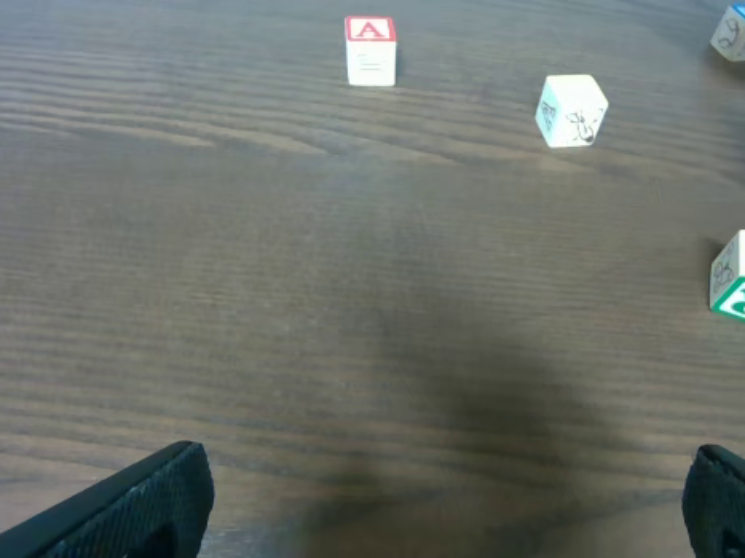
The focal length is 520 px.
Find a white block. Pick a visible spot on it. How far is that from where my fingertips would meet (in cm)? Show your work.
Where the fingertips would meet: at (439, 471), depth ≈ 9.5 cm
White block: at (370, 34), depth ≈ 31.2 cm
Ahead = object depth − fingertip depth = 31.2 − 9.5 = 21.7 cm
Right of the fingertips ≈ -4.3 cm
Down from the fingertips ≈ -18.7 cm
Straight-line distance = √(ahead² + right² + down²) = √(21.7² + (-4.3)² + (-18.7)²) = 29.0 cm
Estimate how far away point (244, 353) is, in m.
0.217
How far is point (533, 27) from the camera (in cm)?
39.9
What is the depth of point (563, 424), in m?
0.213
